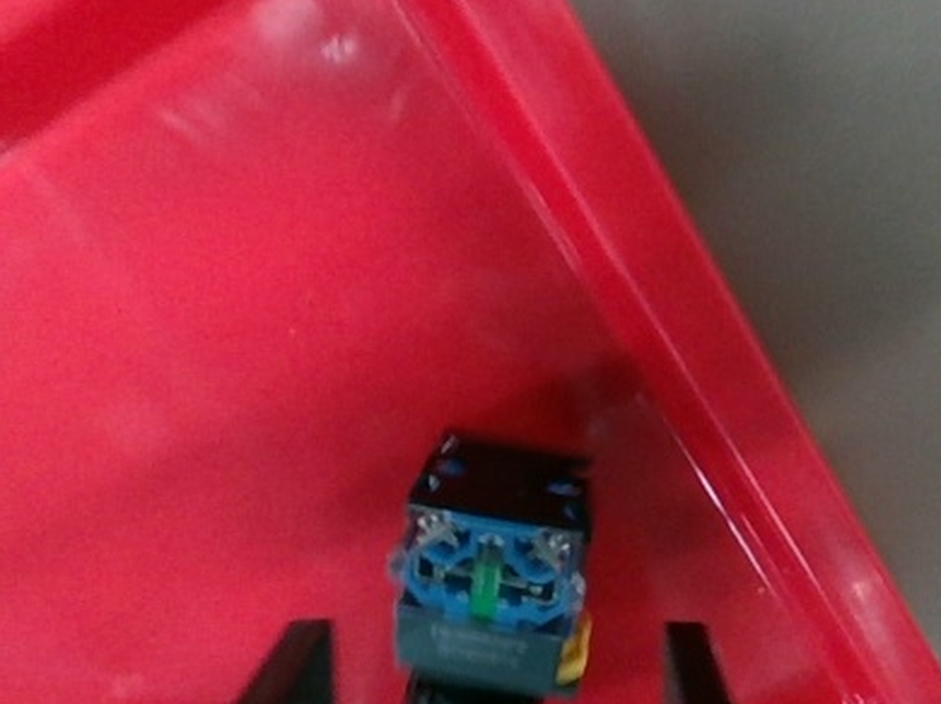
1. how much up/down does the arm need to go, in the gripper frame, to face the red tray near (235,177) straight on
Offset is 0.087 meters up.
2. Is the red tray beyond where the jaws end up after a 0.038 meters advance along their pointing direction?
no
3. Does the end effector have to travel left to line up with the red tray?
yes
